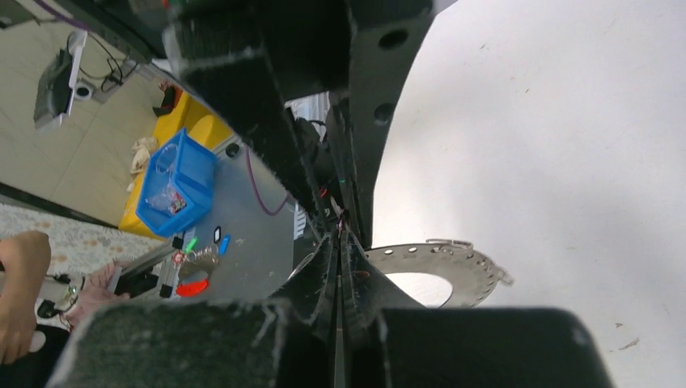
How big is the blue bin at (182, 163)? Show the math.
Real span ≈ 24.4 cm
Edge pixels: (142, 221), (211, 152)
Span in pixels = √((211 - 142)² + (221 - 152)²) = 98 px
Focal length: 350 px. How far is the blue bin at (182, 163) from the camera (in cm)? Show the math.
Distance = focal length × real span / span in pixels = 350 × 24.4 / 98 = 87.1 cm
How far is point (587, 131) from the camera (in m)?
0.395
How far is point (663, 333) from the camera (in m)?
0.283
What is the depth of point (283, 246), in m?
0.626
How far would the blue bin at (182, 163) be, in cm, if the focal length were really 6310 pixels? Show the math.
Distance = focal length × real span / span in pixels = 6310 × 24.4 / 98 = 1571.1 cm
